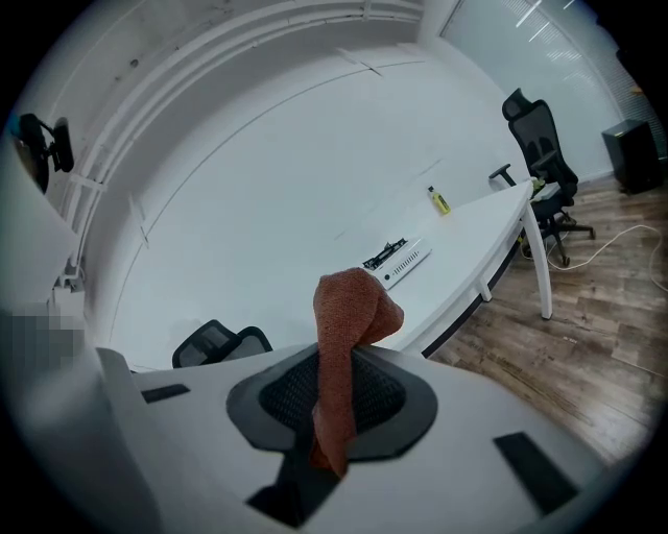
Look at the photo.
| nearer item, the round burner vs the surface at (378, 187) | No round burner in this image |
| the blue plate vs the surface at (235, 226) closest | Can't see any blue plate |
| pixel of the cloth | (343, 343) |
